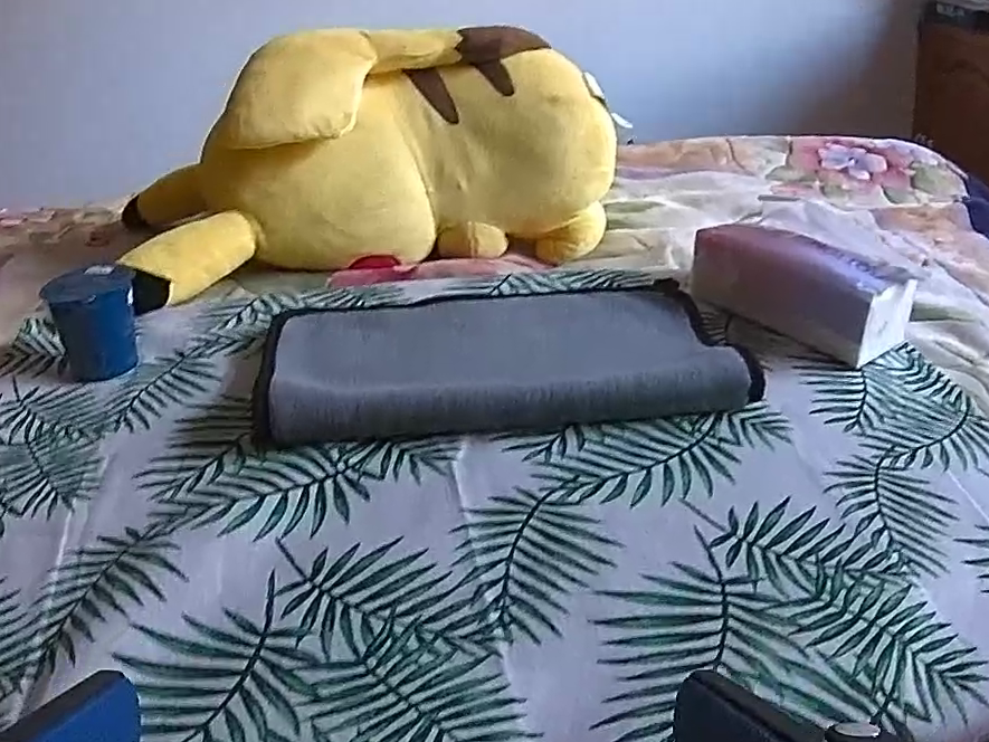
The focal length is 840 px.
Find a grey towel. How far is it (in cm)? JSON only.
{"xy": [550, 360], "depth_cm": 48.9}
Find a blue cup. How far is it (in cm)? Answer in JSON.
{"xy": [91, 298], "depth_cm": 50.3}
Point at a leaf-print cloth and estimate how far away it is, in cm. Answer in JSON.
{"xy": [433, 631], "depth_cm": 33.3}
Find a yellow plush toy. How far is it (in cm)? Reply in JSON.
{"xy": [351, 142], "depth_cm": 66.5}
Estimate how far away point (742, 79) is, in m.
1.575
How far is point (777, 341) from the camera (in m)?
0.541
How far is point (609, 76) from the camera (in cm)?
157.9
